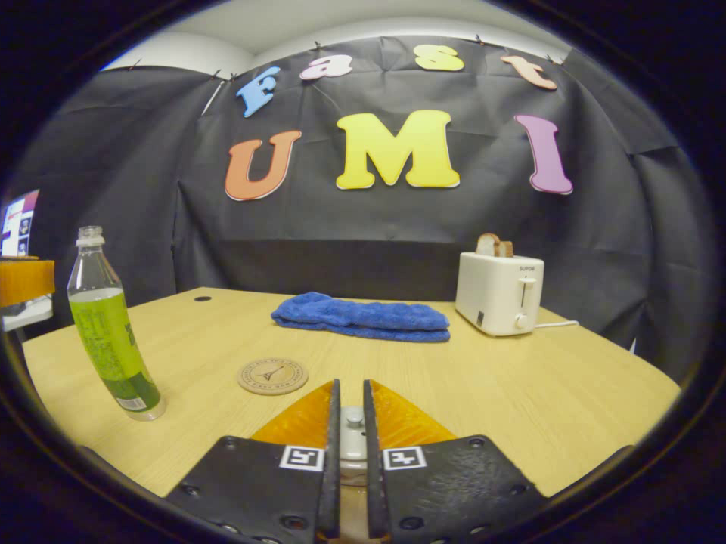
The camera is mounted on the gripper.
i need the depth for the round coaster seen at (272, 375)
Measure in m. 0.266
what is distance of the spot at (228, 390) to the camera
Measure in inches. 8.8
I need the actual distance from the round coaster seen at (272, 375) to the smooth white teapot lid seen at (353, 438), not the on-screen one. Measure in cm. 23.2
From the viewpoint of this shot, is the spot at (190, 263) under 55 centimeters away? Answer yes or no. No
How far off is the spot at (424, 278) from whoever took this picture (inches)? 25.4
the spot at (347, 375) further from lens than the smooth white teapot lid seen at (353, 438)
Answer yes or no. Yes
